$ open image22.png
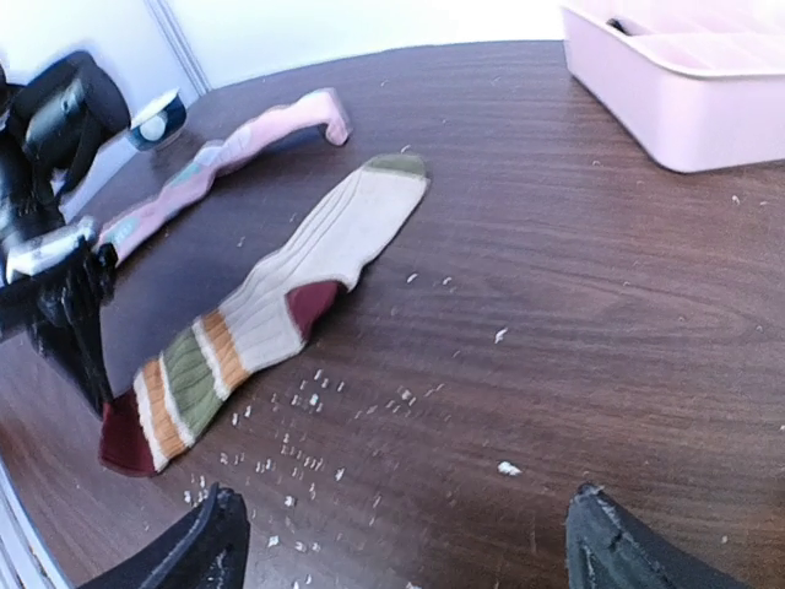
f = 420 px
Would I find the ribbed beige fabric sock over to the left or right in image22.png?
left
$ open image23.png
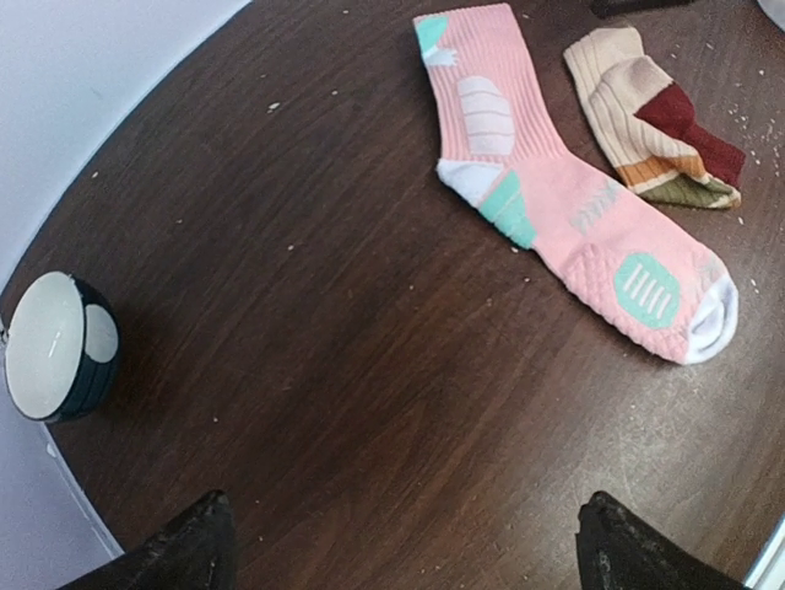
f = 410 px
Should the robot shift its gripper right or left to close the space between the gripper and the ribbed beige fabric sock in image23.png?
right
